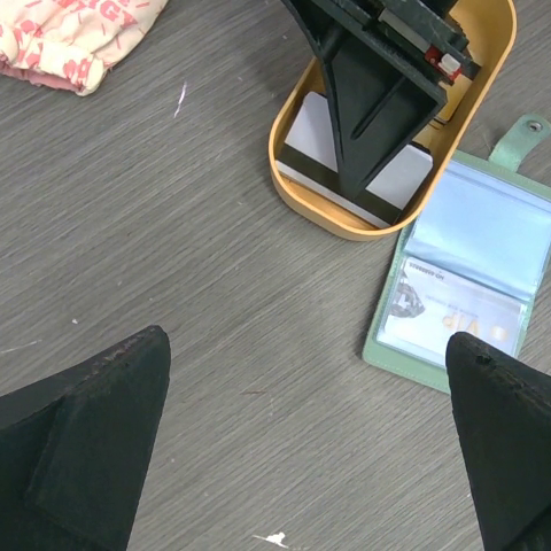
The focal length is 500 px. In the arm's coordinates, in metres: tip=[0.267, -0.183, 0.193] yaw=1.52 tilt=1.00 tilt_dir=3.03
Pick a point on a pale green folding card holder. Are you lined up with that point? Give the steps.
Pale green folding card holder: pixel (491, 175)
Spot straight below the gripper: (284, 338)
Gap right in the picture ≈ 0.141 m
Gap up in the picture ≈ 0.111 m
Picture right, in the arm's axes = (cos(yaw), sin(yaw)) = (cos(1.52), sin(1.52)) = (0.051, 0.999)
Picture up, in the arm's axes = (-sin(yaw), cos(yaw)) = (-0.999, 0.051)
Move = gap right × picture right + gap up × picture up = 0.141 × (0.051, 0.999) + 0.111 × (-0.999, 0.051) = (-0.104, 0.147) m
Target = tip + move = (0.267, -0.183) + (-0.104, 0.147) = (0.163, -0.036) m
Length of the move = √((-0.104)² + 0.147²) = 0.180 m
Lined up (within 0.02 m)? 0.180 ≥ 0.02, so no
